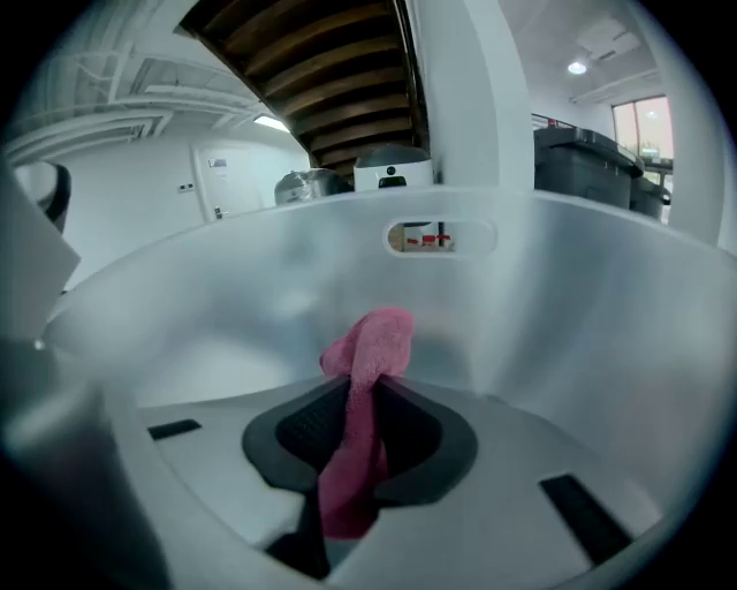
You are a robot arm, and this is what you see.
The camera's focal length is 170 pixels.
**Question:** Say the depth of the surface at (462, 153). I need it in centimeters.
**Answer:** 52.9 centimeters or so.

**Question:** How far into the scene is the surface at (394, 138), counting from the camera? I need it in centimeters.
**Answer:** About 157.7 centimeters.

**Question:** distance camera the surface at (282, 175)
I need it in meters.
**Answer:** 2.919 meters.

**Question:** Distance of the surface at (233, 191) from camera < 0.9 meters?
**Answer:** No

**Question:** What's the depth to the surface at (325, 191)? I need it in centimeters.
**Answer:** Its depth is about 122.6 centimeters.

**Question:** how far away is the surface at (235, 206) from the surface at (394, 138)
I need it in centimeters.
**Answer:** Estimated: 238.7 centimeters.

